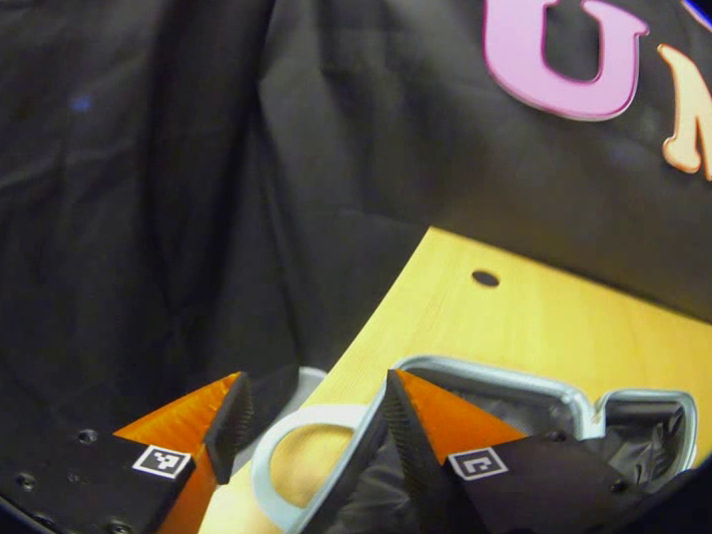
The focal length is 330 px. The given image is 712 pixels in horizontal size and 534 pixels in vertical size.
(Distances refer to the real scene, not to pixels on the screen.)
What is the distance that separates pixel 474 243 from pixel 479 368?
394mm

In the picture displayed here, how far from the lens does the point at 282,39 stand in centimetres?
44.4

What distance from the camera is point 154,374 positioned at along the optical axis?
1.712ft

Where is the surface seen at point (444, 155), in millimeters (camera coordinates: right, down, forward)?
(161, -221, 524)

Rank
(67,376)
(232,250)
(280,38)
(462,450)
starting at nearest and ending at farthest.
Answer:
(462,450) < (67,376) < (280,38) < (232,250)

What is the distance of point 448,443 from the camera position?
79mm

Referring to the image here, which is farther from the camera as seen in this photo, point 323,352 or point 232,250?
point 323,352

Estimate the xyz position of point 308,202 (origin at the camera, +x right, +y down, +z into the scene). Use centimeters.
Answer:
(-9.9, -15.5, 66.6)

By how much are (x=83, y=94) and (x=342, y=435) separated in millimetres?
560

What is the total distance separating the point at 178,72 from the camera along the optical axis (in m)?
0.35

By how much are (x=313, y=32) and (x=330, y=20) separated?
0.04 meters

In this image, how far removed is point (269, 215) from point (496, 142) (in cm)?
49.0

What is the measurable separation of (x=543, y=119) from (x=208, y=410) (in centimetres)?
57.8

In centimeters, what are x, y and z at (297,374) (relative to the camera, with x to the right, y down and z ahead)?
(-17.7, 39.0, 95.7)

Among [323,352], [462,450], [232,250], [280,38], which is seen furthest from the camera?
[323,352]

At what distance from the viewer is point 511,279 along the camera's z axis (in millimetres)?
530

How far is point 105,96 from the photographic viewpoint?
273mm

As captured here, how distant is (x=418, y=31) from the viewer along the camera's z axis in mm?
380

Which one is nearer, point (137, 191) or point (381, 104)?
point (137, 191)

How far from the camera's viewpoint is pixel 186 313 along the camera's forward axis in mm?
566

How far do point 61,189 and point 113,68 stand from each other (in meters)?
0.21

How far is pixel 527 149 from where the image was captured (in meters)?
0.45

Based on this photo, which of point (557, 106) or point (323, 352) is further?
point (323, 352)
